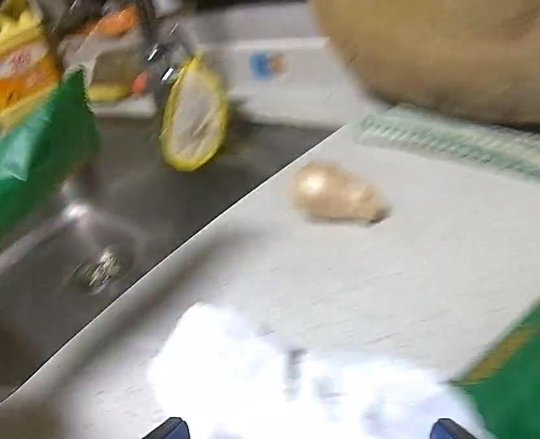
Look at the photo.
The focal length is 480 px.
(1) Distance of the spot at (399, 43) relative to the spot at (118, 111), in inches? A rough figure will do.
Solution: 19 in
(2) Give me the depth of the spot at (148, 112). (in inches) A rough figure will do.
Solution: 27 in
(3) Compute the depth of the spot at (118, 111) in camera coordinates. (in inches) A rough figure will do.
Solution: 29 in
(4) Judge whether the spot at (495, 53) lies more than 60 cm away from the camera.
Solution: Nope
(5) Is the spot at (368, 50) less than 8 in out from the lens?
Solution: Nope
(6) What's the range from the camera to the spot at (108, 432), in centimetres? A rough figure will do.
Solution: 20 cm
